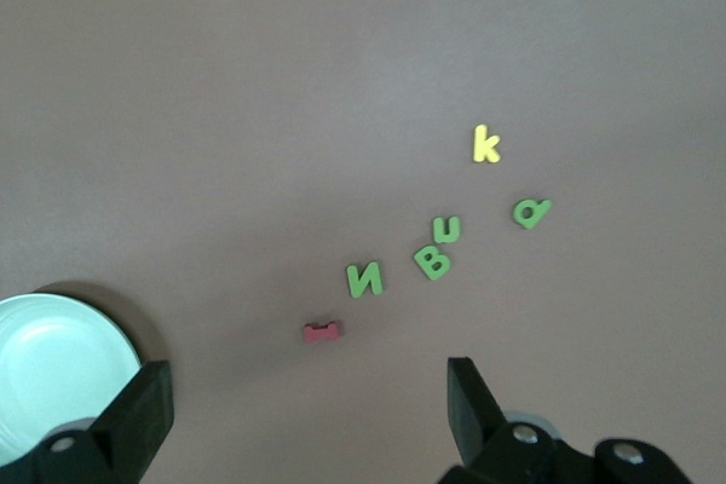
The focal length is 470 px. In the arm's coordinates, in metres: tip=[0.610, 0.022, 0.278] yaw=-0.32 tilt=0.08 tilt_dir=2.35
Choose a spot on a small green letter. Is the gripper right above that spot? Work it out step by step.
Small green letter: at (442, 236)
Spot straight below the gripper: (349, 234)
Error right in the picture ~ 0.088 m
Error up in the picture ~ 0.000 m
Picture right, in the arm's axes = (cos(yaw), sin(yaw)) = (cos(-0.32), sin(-0.32)) = (0.949, -0.315)
Picture up, in the arm's axes = (-sin(yaw), cos(yaw)) = (0.315, 0.949)
Move = error right * picture right + error up * picture up = 0.088 * (0.949, -0.315) + 0.000 * (0.315, 0.949) = (0.084, -0.028) m
Goal = tip + move = (0.610, 0.022) + (0.084, -0.028) = (0.694, -0.006) m
Length of the move = sqrt(0.084**2 + (-0.028)**2) = 0.089 m
Lined up (within 0.02 m)? 0.089 >= 0.02, so no
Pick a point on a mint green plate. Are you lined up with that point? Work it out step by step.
Mint green plate: at (41, 362)
Spot straight below the gripper: (349, 234)
Error right in the picture ~ -0.312 m
Error up in the picture ~ -0.129 m
Picture right, in the arm's axes = (cos(yaw), sin(yaw)) = (cos(-0.32), sin(-0.32)) = (0.949, -0.315)
Picture up, in the arm's axes = (-sin(yaw), cos(yaw)) = (0.315, 0.949)
Move = error right * picture right + error up * picture up = -0.312 * (0.949, -0.315) + (-0.129) * (0.315, 0.949) = (-0.337, -0.024) m
Goal = tip + move = (0.610, 0.022) + (-0.337, -0.024) = (0.273, -0.002) m
Length of the move = sqrt((-0.337)**2 + (-0.024)**2) = 0.338 m
Lined up (within 0.02 m)? 0.338 >= 0.02, so no
